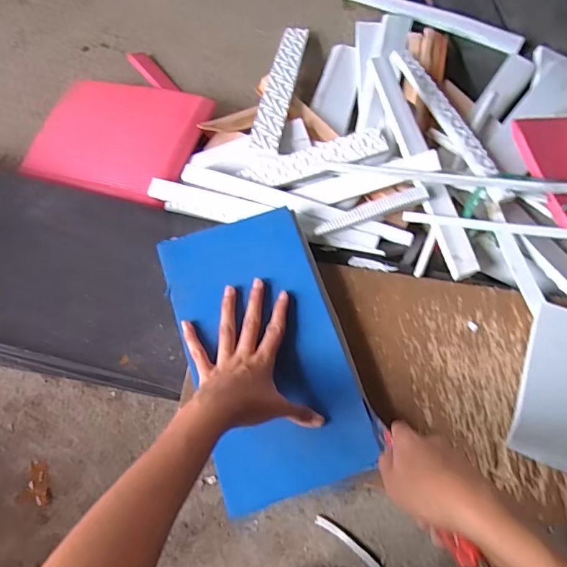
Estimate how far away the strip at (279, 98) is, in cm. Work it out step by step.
Edge pixels: (295, 27), (262, 151)
Actual size ≈ 17.8 cm
Size in the image = √((295 - 262)² + (151 - 27)²) = 128 px
Focal length ≈ 470 px
Depth = focal length × actual size / size in the image = 470 × 17.8 / 128 = 65.4 cm
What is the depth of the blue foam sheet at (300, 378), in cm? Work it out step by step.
Edge pixels: (237, 221), (312, 491)
Actual size ≈ 28.5 cm
Size in the image = √((312 - 237)² + (491 - 221)²) = 280 px
Depth = focal length × actual size / size in the image = 470 × 28.5 / 280 = 47.8 cm
